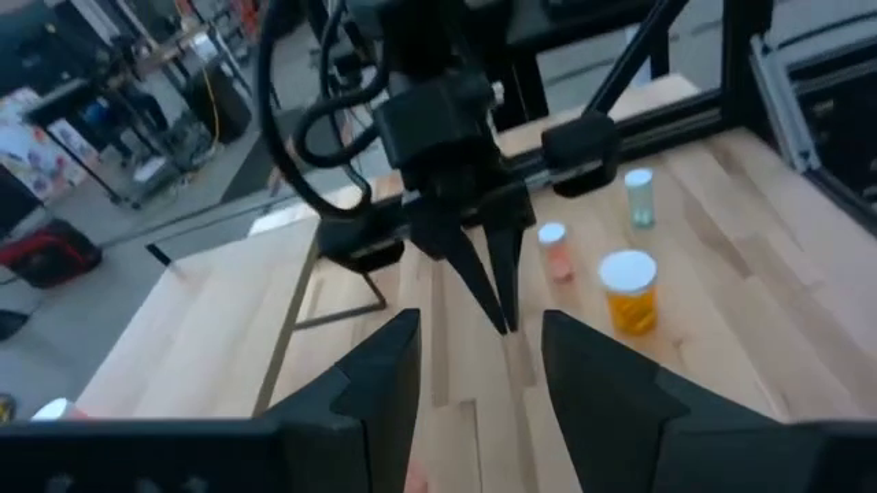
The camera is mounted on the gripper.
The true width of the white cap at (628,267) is 1.7 inches.
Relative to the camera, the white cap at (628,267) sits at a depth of 14.2 inches.
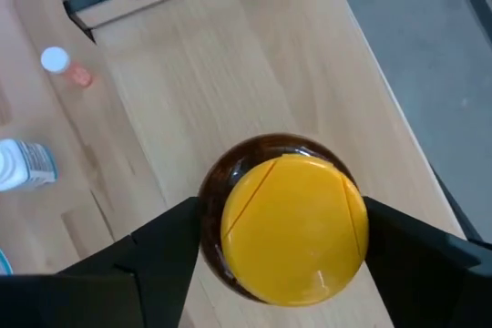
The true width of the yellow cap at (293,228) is 1.7 inches.
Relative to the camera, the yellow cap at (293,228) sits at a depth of 3.5 inches.
